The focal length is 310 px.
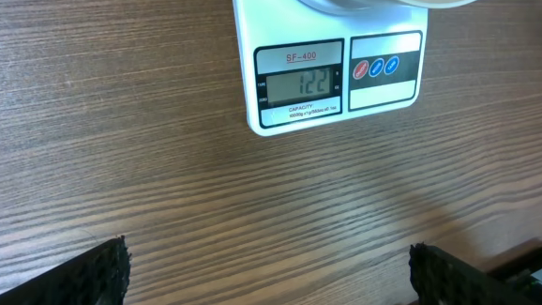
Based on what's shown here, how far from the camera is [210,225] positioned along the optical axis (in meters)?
0.24

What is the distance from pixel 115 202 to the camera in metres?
0.21

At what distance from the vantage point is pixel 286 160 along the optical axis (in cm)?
24.6

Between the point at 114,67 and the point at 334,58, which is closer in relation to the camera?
the point at 114,67

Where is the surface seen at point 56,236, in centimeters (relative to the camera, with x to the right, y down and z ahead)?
(-14.2, 5.6, 20.3)

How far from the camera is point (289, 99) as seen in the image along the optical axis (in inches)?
8.45

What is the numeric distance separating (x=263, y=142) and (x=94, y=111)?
115 millimetres

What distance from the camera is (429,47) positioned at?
0.875ft

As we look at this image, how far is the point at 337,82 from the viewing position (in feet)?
0.73

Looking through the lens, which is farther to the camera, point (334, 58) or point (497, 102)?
point (497, 102)

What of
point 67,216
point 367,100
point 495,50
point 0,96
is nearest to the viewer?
point 0,96

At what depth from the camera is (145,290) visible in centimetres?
23.4

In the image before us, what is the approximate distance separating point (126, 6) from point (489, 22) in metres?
0.31

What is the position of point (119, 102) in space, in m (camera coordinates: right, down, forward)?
(-0.096, -0.032, 0.195)

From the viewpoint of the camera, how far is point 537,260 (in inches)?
15.83

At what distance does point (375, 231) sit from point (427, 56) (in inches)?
6.74

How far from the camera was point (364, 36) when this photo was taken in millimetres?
217

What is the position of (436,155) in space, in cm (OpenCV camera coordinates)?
(16.7, 0.3, 30.3)

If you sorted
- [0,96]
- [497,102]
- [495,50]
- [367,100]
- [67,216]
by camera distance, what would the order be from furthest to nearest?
[497,102], [495,50], [367,100], [67,216], [0,96]

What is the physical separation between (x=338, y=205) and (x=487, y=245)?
239mm

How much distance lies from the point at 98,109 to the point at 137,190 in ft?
0.20

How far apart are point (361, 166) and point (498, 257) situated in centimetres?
27.2

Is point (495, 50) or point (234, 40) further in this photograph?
point (495, 50)
